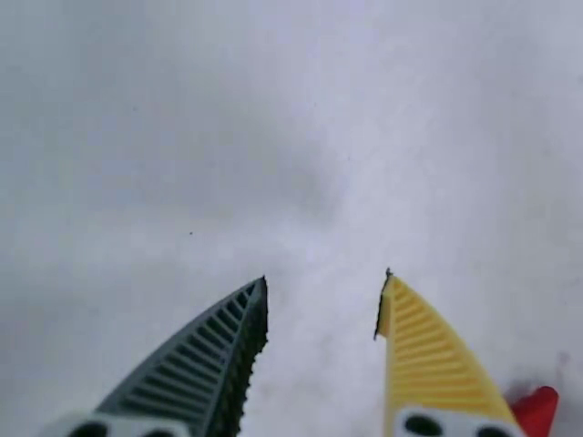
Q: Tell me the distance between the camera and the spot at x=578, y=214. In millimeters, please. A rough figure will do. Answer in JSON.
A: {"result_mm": 161}
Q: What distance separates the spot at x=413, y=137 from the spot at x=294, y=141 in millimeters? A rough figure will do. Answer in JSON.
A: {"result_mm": 45}
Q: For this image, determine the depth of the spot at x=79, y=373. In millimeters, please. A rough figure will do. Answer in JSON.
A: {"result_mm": 144}
